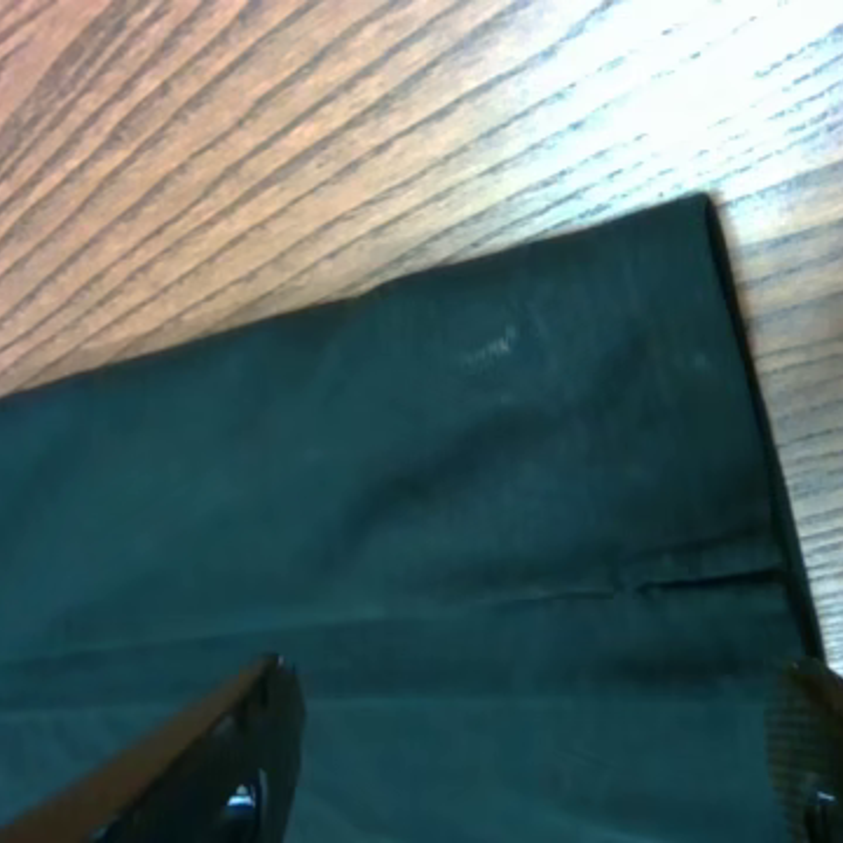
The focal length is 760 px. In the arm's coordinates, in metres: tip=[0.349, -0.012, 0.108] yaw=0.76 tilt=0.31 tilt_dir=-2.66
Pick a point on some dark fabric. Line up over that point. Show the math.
Dark fabric: pixel (427, 488)
Where the gripper would land: (662, 412)
Error right in the picture ≈ -0.069 m
Error up in the picture ≈ -0.032 m
Picture right, in the arm's axes = (cos(yaw), sin(yaw)) = (cos(0.76), sin(0.76)) = (0.725, 0.689)
Picture up, in the arm's axes = (-sin(yaw), cos(yaw)) = (-0.689, 0.725)
Move = error right × picture right + error up × picture up = -0.069 × (0.725, 0.689) + (-0.032) × (-0.689, 0.725) = (-0.028, -0.071) m
New position = tip + move = (0.349, -0.012) + (-0.028, -0.071) = (0.321, -0.083) m
Distance to move = √((-0.028)² + (-0.071)²) = 0.076 m
Lined up already (within 0.02 m)? 0.076 ≥ 0.02, so no
